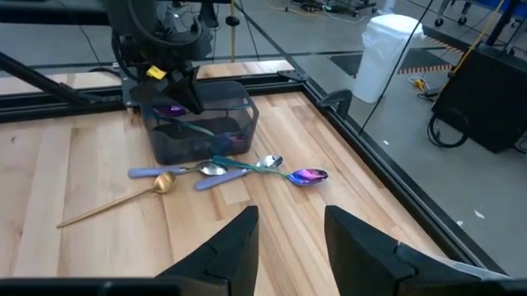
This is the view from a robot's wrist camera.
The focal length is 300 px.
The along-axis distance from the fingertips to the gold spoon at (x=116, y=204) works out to 30.6 centimetres.
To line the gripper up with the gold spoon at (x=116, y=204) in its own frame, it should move 24.7 centimetres left and 15.9 centimetres down.
